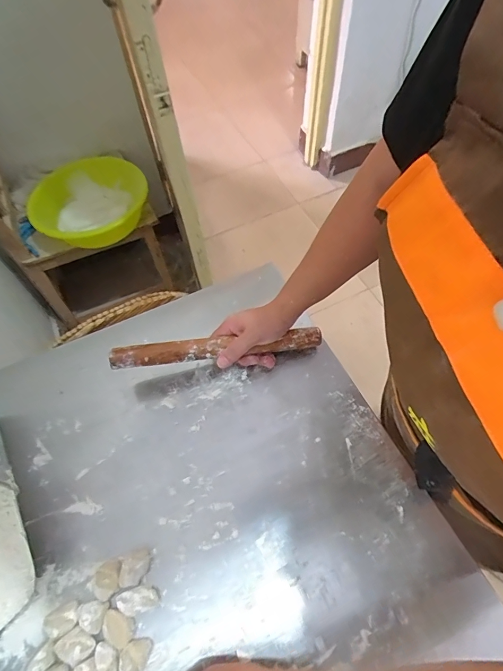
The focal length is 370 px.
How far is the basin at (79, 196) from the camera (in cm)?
115.8
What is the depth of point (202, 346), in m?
0.50
